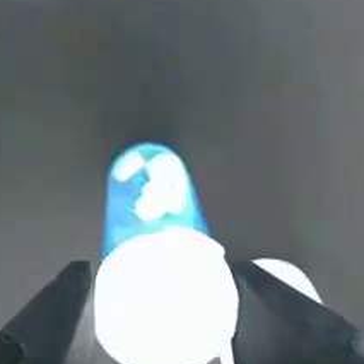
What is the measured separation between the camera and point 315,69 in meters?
0.158

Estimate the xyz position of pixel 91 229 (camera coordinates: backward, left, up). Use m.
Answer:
(-0.169, 0.028, -0.015)

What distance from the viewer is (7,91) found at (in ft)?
0.498

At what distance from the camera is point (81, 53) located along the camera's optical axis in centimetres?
15.0

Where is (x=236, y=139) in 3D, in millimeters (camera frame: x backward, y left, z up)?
(-163, -15, 12)

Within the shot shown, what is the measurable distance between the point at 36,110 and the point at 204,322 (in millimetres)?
87

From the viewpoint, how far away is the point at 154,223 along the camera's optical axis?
0.099 meters

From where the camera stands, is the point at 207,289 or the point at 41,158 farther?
the point at 41,158

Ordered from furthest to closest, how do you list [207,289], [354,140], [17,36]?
1. [354,140]
2. [17,36]
3. [207,289]

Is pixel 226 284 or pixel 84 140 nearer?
pixel 226 284

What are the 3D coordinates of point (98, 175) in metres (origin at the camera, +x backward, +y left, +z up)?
(-0.163, 0.025, 0.002)

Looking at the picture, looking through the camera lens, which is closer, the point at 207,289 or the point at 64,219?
the point at 207,289

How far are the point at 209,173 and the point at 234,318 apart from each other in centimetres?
7.5

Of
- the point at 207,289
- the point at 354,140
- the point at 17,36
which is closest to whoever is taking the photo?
the point at 207,289

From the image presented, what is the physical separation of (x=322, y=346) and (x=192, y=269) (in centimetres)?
2.7

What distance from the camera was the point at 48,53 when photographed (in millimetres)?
149

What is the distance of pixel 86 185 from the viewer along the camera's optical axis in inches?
6.45

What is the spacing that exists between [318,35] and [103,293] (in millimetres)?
99

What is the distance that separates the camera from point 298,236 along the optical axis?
0.177 meters

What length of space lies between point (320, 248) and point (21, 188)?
94 millimetres

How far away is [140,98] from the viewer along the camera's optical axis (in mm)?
156

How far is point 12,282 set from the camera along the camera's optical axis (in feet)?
0.569

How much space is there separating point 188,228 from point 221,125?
0.230 feet
